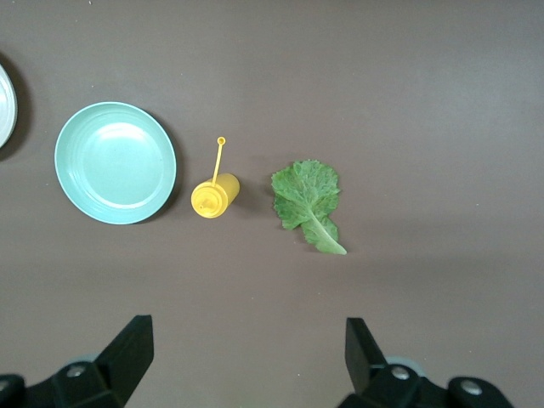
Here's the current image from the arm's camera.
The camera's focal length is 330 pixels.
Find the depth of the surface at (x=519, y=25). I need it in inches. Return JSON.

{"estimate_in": 20.1}

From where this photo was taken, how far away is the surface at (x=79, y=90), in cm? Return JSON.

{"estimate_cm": 53.6}

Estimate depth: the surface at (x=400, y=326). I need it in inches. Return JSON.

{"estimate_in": 23.7}

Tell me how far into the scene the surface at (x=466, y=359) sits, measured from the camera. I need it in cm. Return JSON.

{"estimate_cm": 61.3}

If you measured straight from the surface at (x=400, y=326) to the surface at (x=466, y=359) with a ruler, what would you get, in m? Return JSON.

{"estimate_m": 0.145}

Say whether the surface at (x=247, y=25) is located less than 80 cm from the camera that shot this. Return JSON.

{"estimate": true}

